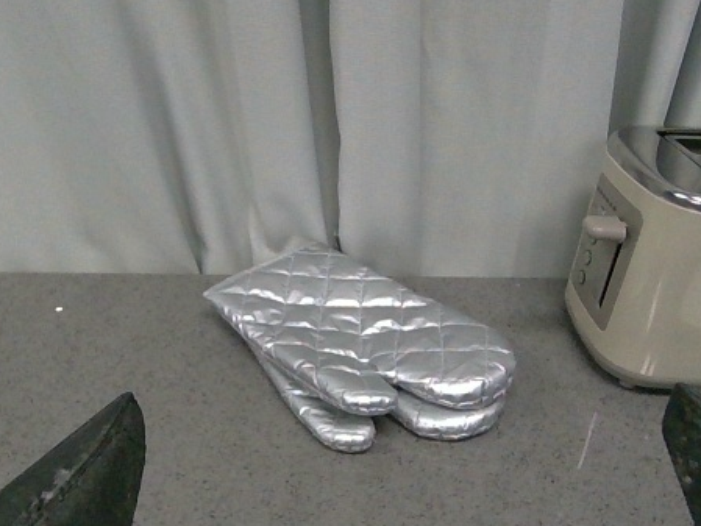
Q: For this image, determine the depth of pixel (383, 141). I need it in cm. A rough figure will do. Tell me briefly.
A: The distance from the camera to pixel (383, 141) is 59 cm.
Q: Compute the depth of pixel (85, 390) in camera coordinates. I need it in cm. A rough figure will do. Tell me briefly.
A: The depth of pixel (85, 390) is 50 cm.
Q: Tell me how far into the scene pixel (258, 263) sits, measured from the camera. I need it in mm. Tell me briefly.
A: Pixel (258, 263) sits 657 mm from the camera.
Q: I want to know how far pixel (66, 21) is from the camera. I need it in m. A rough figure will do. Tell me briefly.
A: Pixel (66, 21) lies at roughly 0.53 m from the camera.
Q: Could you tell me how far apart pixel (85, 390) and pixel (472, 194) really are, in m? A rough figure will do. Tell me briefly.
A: In the real scene, pixel (85, 390) and pixel (472, 194) are separated by 0.41 m, point to point.
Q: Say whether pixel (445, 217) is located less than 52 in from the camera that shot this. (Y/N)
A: Y
